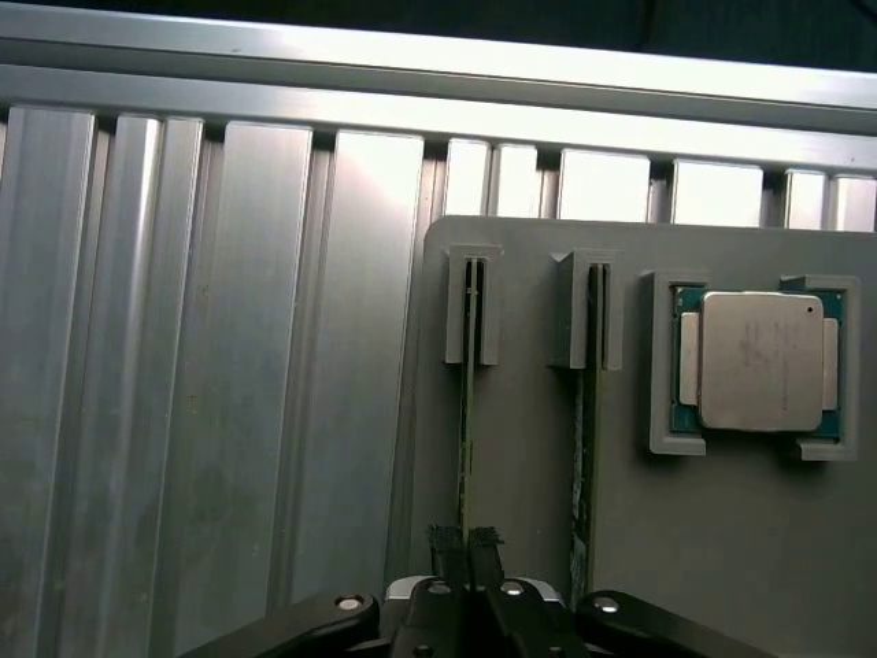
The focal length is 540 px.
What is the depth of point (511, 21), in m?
1.131
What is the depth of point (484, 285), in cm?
15.9
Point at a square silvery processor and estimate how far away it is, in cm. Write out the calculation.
Location: (759, 336)
Edge pixels: (760, 431), (763, 292)
Size in the image = √((763 - 760)² + (431 - 292)²) = 139 px
True size ≈ 4.2 cm
Depth = focal length · true size / size in the image = 540 · 4.2 / 139 = 16.3 cm
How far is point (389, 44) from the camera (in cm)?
19.1
